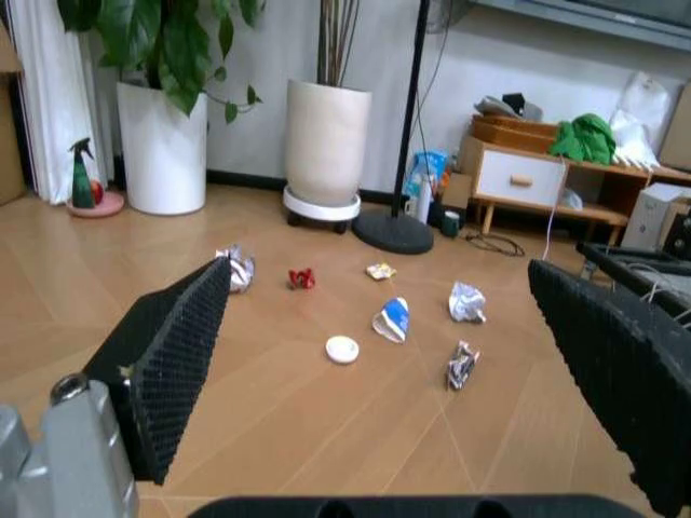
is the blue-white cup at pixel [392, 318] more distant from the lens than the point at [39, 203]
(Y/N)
N.
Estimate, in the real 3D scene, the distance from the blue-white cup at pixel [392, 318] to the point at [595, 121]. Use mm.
Around 1690 millimetres.
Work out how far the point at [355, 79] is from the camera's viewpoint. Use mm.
Around 1988 millimetres.
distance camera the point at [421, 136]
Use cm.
Around 210.3 centimetres.
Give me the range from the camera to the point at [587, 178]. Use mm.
Around 2212 millimetres.
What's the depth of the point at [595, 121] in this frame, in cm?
Around 192.5 centimetres.
